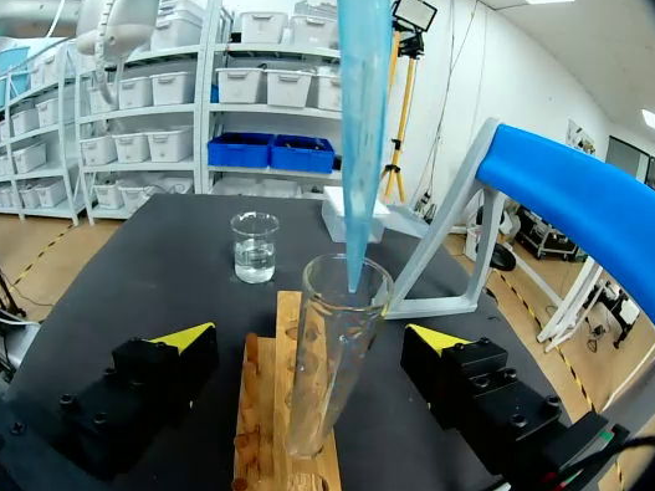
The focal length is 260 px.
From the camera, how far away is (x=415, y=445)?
0.183m

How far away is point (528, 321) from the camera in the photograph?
4.826ft

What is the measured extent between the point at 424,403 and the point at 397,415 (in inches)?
1.39

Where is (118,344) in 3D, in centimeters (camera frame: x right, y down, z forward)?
(-23.6, 11.8, 21.3)

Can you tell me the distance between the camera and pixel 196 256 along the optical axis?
1.264 feet

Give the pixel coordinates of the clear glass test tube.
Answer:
(326, 374)

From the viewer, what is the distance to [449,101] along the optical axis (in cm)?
206.8

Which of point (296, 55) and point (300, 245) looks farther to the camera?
point (296, 55)

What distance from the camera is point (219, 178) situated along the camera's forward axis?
78.08 inches

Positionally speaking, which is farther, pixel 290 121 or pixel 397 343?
pixel 290 121

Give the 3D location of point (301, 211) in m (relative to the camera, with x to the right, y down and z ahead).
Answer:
(-0.059, -0.076, 0.587)

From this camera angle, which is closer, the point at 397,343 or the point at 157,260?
the point at 397,343

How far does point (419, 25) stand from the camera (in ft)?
3.701

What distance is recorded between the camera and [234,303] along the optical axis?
31.7 cm

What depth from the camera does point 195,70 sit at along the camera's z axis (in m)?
1.564

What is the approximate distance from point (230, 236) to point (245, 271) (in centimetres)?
13.7

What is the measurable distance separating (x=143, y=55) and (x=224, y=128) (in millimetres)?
996

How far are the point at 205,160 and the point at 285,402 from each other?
1.781 meters
